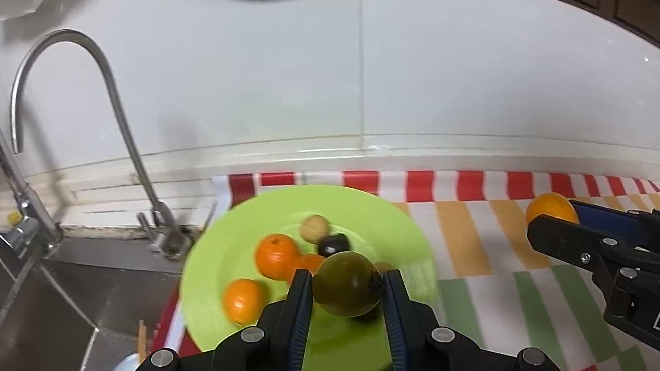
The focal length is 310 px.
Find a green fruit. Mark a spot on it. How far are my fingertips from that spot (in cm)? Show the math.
Where the fingertips would meet: pixel (346, 280), depth ≈ 13.1 cm
Green fruit: pixel (347, 283), depth ≈ 10.9 cm
Ahead = object depth - fingertip depth = 10.9 - 13.1 = -2.2 cm
Right of the fingertips ≈ 0.1 cm
Down from the fingertips ≈ -0.4 cm
Distance = √(ahead² + right² + down²) = √((-2.2)² + 0.1² + (-0.4)²) = 2.2 cm
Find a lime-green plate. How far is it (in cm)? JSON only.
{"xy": [400, 231], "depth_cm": 28.1}
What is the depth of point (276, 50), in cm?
27.2
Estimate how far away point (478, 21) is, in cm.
25.3
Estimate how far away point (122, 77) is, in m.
0.267
